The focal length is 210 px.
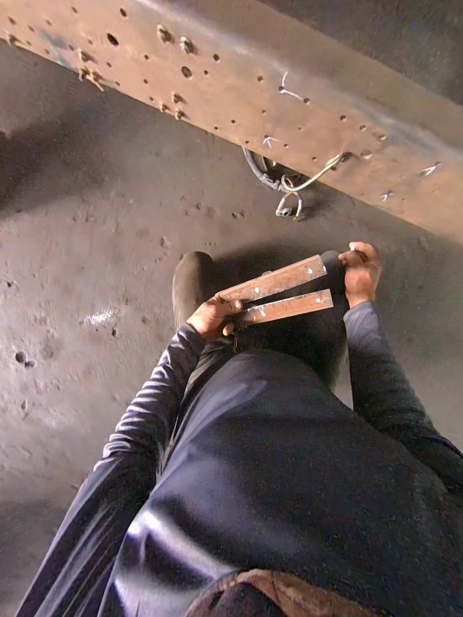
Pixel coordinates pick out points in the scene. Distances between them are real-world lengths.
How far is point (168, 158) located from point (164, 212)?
0.694ft

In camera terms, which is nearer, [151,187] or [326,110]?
[326,110]

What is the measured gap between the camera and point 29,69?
0.76 metres

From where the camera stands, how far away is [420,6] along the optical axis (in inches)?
25.75

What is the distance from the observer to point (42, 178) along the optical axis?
2.414 ft

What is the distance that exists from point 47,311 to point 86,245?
27.0cm

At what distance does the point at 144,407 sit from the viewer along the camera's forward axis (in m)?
0.37

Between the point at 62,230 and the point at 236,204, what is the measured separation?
62.5 centimetres

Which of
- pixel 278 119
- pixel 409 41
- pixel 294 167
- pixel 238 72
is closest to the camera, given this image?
pixel 238 72

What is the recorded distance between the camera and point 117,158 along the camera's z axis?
0.77m

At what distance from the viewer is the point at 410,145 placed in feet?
1.26

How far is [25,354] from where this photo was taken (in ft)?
2.42

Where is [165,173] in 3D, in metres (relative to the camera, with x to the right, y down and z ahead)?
(-0.245, -0.501, 0.781)

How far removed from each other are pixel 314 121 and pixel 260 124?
111mm

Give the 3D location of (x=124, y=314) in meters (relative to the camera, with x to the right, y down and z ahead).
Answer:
(-0.385, 0.020, 0.760)

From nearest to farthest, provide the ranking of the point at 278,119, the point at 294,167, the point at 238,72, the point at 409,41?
the point at 238,72 → the point at 278,119 → the point at 294,167 → the point at 409,41

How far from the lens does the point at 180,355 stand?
41.2 centimetres

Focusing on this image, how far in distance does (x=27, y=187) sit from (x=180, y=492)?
1.04 metres

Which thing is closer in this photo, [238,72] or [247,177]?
[238,72]

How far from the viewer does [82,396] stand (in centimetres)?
75.7

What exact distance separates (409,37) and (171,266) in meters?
1.11

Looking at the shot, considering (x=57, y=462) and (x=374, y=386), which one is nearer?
(x=374, y=386)

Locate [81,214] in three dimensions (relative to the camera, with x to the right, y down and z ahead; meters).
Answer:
(-0.534, -0.334, 0.750)
